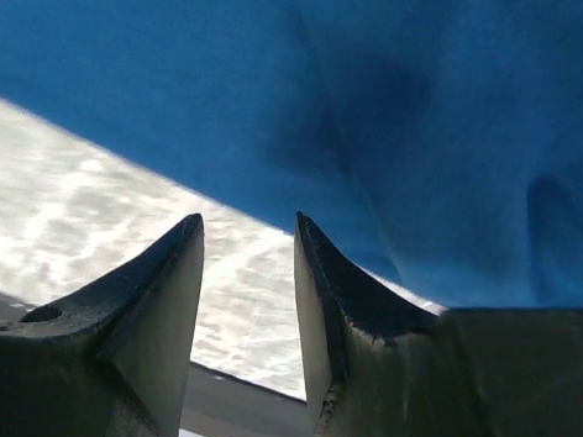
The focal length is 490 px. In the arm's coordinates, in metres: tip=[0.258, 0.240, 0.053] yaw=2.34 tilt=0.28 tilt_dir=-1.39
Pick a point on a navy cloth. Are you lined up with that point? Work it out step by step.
Navy cloth: pixel (400, 57)
Where the gripper would land: (272, 156)
Offset right in the image ≈ 0.038 m
Offset up in the image ≈ 0.044 m
Image right, in the arm's axes = (cos(yaw), sin(yaw)) = (cos(2.34), sin(2.34)) = (-0.696, 0.718)
Image up, in the arm's axes = (-sin(yaw), cos(yaw)) = (-0.718, -0.696)
Move = offset right × image right + offset up × image up = 0.038 × (-0.696, 0.718) + 0.044 × (-0.718, -0.696) = (-0.058, -0.003) m
Goal = tip + move = (0.258, 0.240) + (-0.058, -0.003) = (0.200, 0.237) m
Distance to move = √((-0.058)² + (-0.003)²) = 0.058 m
Lined up (within 0.02 m)? 0.058 ≥ 0.02, so no
